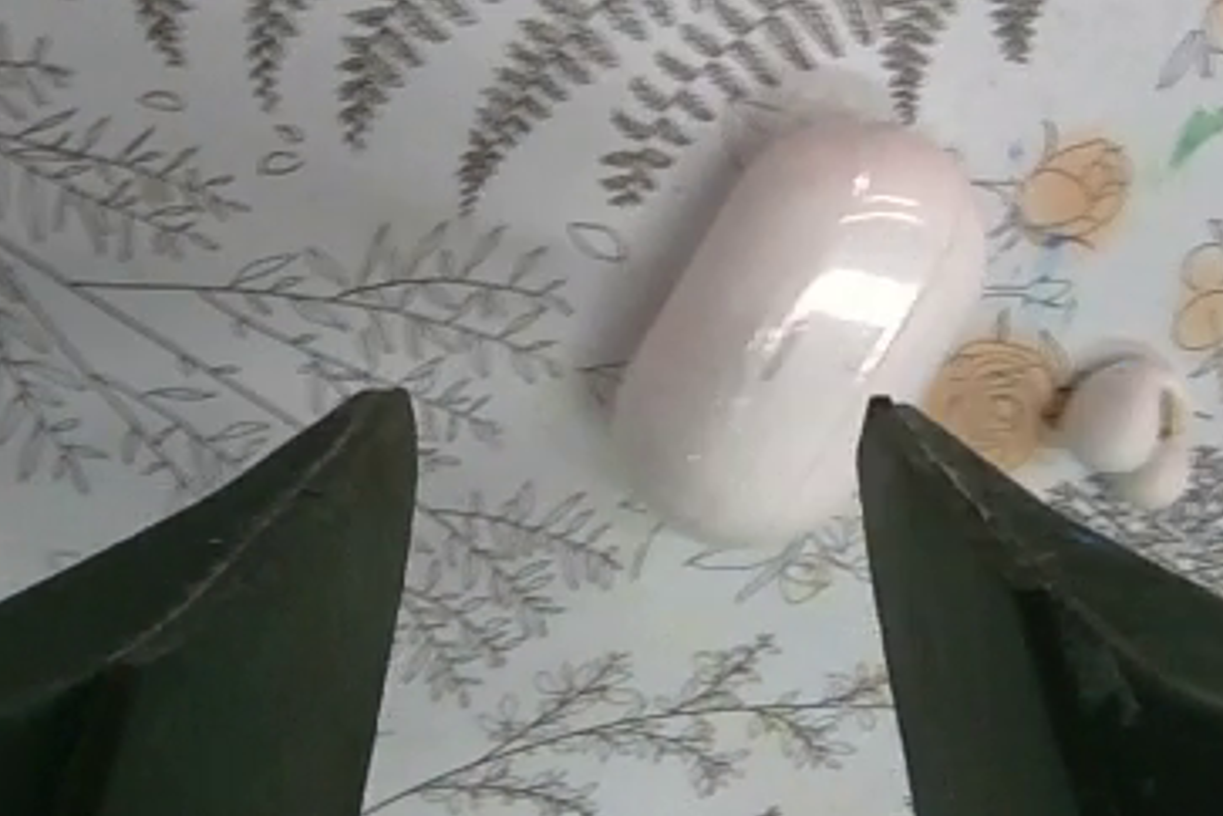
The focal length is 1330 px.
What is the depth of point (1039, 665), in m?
0.084
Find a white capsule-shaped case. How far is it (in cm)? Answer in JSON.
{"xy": [827, 295], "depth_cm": 18.4}
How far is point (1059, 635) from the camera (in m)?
0.083
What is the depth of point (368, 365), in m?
0.193
